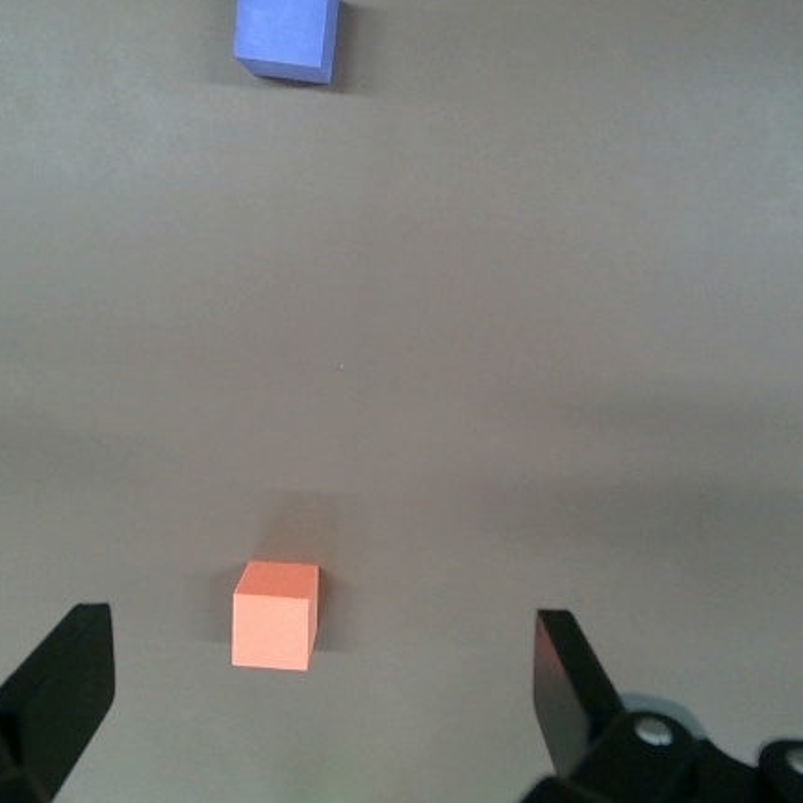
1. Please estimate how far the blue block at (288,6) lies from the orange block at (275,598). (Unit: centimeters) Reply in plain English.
Around 43.1cm.
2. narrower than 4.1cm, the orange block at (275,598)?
No
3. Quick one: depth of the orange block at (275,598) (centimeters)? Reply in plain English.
Roughly 56.3cm.
